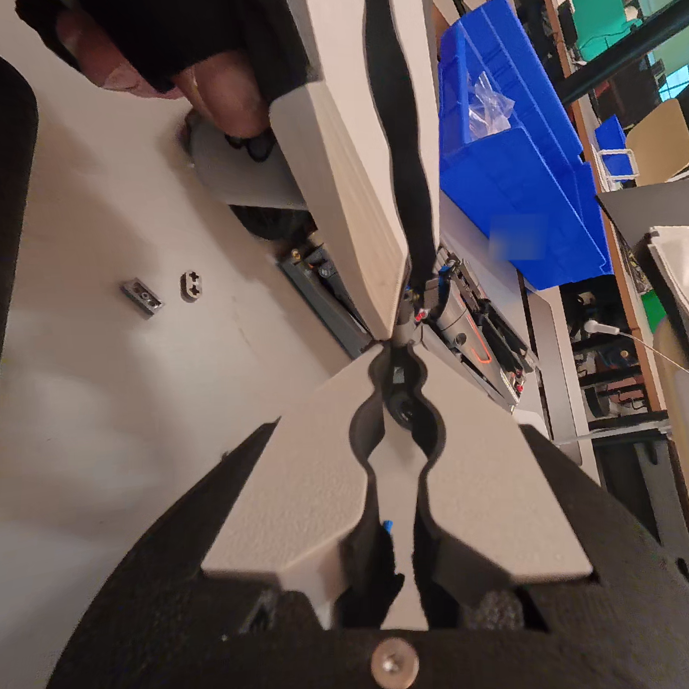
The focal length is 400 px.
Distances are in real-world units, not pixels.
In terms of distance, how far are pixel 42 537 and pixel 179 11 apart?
0.16m

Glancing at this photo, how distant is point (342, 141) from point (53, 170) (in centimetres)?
15.9

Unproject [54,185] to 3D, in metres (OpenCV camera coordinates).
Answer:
(-0.118, -0.064, 0.196)

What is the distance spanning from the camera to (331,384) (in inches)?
4.28

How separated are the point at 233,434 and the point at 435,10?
1.796ft

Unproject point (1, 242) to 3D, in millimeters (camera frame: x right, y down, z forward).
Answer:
(-115, -33, 161)

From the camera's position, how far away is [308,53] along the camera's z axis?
8.6cm

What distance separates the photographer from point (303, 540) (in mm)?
67

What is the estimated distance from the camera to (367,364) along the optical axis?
0.384 feet

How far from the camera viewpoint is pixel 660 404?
4.455 feet

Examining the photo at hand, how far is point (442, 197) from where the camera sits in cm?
45.1

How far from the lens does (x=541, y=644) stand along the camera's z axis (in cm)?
4.4

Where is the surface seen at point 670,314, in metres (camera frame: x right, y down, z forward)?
(0.267, -0.024, 0.299)

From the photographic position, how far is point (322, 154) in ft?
0.32

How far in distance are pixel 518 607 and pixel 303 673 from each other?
31 mm

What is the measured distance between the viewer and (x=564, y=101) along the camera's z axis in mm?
879

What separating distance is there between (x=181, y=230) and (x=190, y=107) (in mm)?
80
